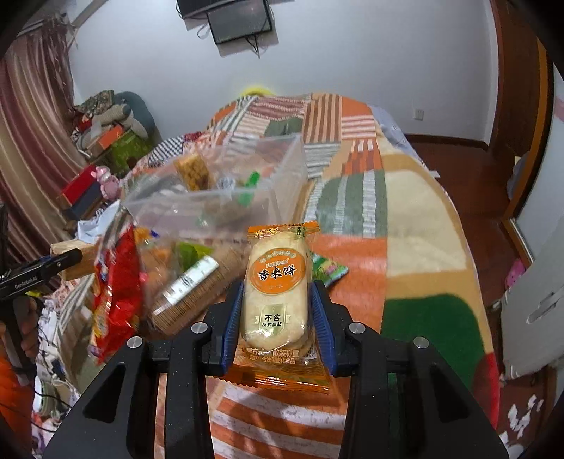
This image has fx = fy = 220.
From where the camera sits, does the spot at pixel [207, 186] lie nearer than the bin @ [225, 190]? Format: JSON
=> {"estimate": false}
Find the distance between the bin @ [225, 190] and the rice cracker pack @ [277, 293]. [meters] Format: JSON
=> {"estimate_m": 0.138}
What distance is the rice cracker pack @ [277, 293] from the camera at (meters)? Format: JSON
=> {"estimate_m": 0.103}
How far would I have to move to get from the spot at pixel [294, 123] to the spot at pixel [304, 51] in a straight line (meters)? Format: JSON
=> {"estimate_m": 0.999}
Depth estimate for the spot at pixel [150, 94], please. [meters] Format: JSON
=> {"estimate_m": 1.285}
